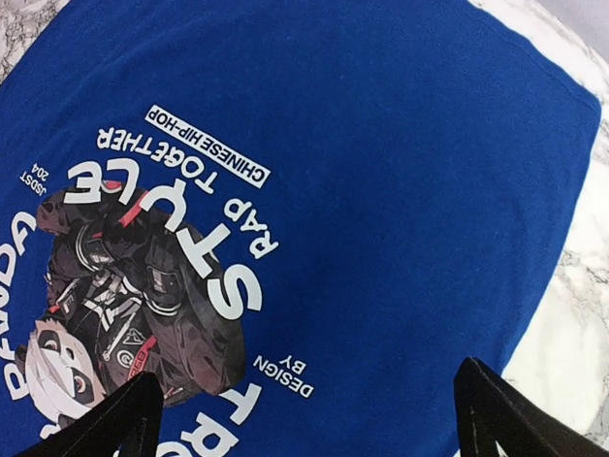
camera to the spot at (333, 440) distance pls
A. 0.164 m B. 0.077 m C. 0.036 m D. 0.017 m
A. 0.164 m
Guess how far the spot at (41, 338) is from the lens.
A. 0.037 m B. 0.079 m C. 0.017 m D. 0.170 m
D. 0.170 m
Which is closer: the spot at (102, 82), the spot at (382, 410)?
A. the spot at (382, 410) B. the spot at (102, 82)
A. the spot at (382, 410)
